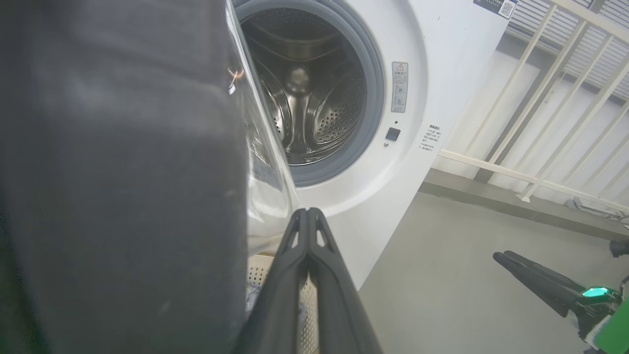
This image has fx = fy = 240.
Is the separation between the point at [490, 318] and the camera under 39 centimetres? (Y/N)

N.

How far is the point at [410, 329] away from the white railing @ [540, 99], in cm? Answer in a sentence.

The segment joining the point at [410, 329] and the white railing @ [540, 99] has a length of 109.8 centimetres.

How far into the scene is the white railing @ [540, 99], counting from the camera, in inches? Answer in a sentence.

The camera is separated from the white railing @ [540, 99] by 40.1 inches.

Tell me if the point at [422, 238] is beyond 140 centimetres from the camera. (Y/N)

N.

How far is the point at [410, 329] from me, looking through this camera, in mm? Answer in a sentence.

In camera coordinates, the point at [410, 329] has a depth of 593 millimetres.

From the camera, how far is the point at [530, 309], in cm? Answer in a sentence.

In this image, the depth of the point at [530, 309] is roughly 73.5 centimetres.

